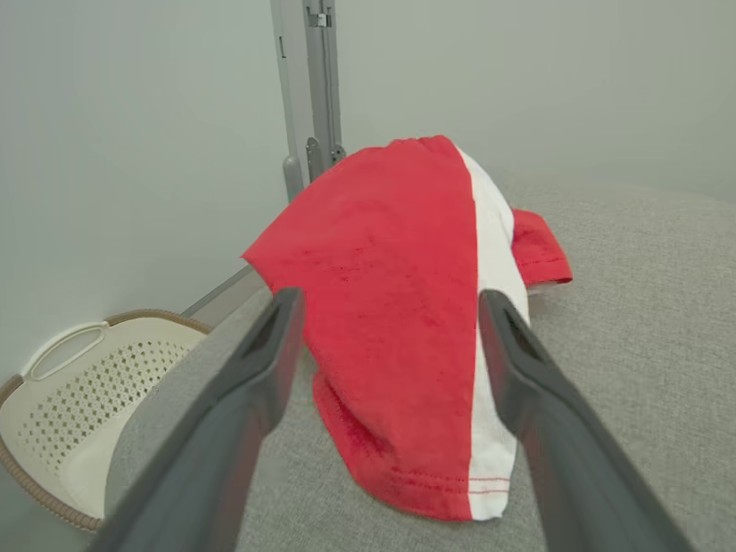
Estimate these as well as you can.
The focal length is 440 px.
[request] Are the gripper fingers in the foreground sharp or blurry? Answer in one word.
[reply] Blurry
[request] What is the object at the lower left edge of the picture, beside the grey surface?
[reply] It is a cream basket with small holes and a brown rim.
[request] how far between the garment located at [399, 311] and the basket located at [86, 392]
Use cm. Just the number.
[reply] 57.2
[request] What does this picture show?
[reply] A red and white piece of clothing lies on a grey fabric-covered surface between two gripper fingers, with a cream basket off to the side and pale walls behind.
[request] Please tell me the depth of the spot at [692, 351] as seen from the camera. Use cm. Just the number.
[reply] 24.4
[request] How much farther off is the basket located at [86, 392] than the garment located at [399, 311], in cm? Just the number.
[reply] 37.4
